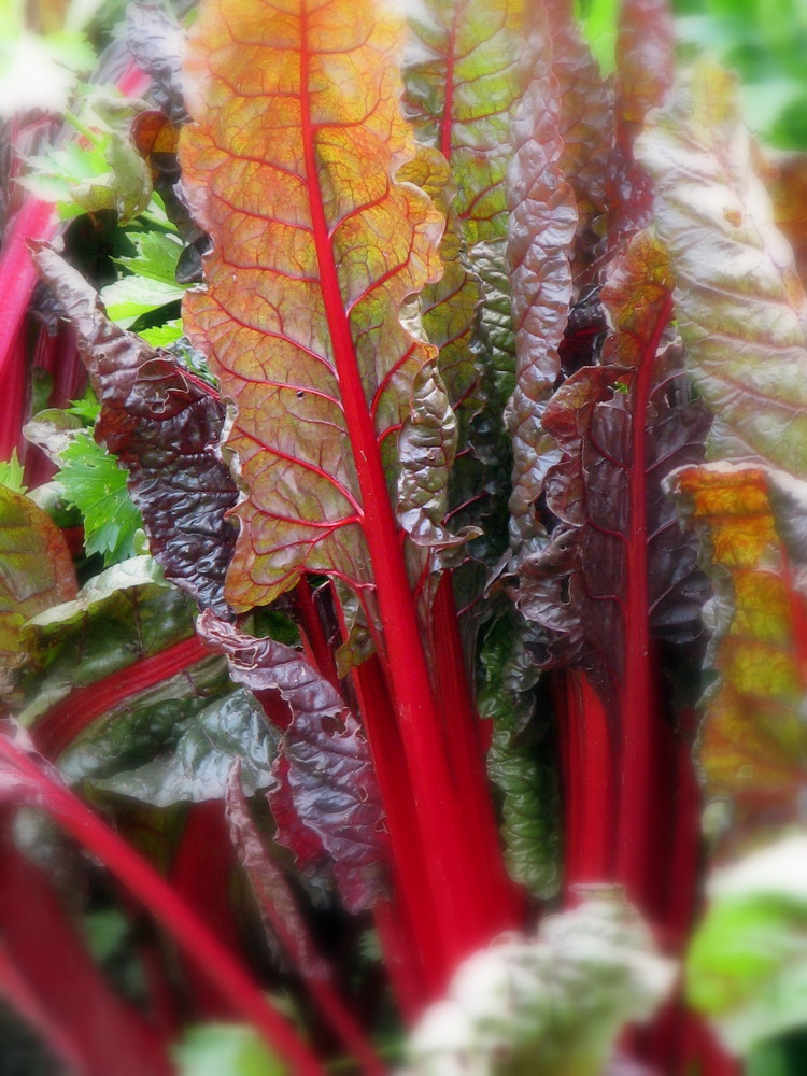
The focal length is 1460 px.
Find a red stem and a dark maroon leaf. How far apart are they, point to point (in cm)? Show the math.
Red stem: at (111, 695), depth ≈ 60.6 cm
Dark maroon leaf: at (157, 438), depth ≈ 56.7 cm
Difference across the image ≈ 10.7 cm
Depth difference = 60.6 - 56.7 = 3.9 cm
Distance = √(difference across the image² + depth difference²) = √(10.7² + 3.9²) = 11.4 cm
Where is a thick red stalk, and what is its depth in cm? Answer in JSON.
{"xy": [638, 657], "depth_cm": 54.6}
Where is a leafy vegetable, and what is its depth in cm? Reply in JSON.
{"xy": [100, 499], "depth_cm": 62.6}
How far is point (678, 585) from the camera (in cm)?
55.3
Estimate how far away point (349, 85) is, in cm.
50.5
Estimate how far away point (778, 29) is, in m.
0.649
